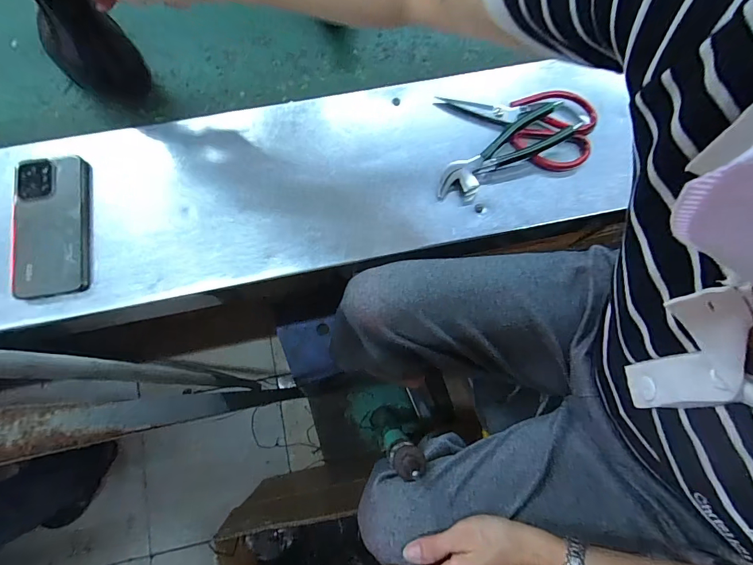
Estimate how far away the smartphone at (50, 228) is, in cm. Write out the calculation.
Edge pixels: (50, 159), (50, 297)
Actual size across the view ≈ 16.3 cm
Size in the image = 297 - 159 = 138 px
Focal length ≈ 390 px
Depth = focal length × actual size / size in the image = 390 × 16.3 / 138 = 46.1 cm
